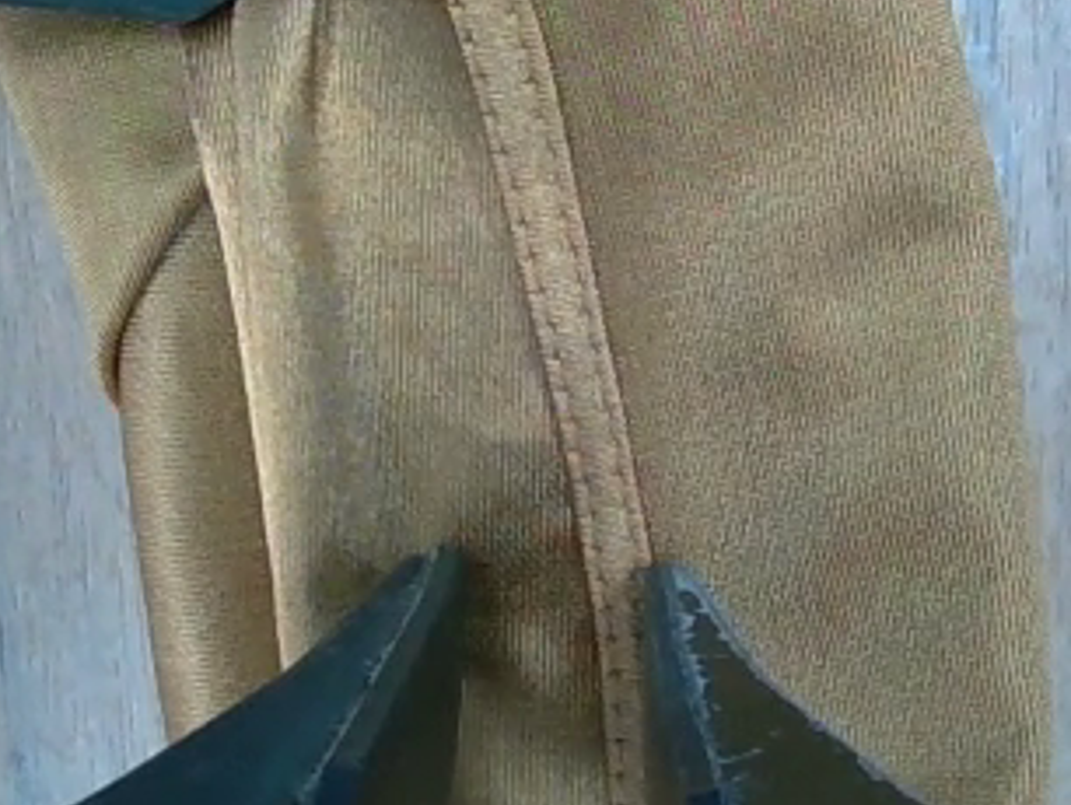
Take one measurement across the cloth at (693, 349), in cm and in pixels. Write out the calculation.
True size ≈ 9.8 cm
Opposite edges: (135, 497), (1004, 267)
Apparent size = √((1004 - 135)² + (497 - 267)²) = 899 px
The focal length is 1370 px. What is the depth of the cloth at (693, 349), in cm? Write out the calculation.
Distance = focal length · true size / apparent size = 1370 · 9.8 / 899 = 14.9 cm
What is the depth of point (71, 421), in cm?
15.5
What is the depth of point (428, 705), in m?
0.107
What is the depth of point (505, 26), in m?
0.138
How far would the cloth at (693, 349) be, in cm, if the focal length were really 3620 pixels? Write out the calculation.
Distance = focal length · true size / apparent size = 3620 · 9.8 / 899 = 39.5 cm
